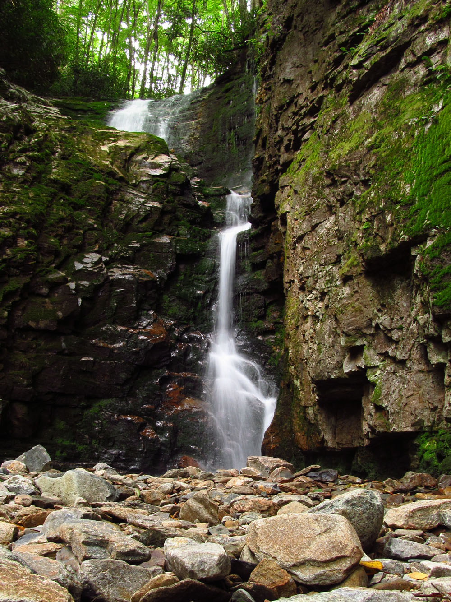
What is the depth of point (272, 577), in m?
2.365
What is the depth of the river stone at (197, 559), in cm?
236.7
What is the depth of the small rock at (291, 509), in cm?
414.5
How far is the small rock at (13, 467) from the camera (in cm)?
657.0
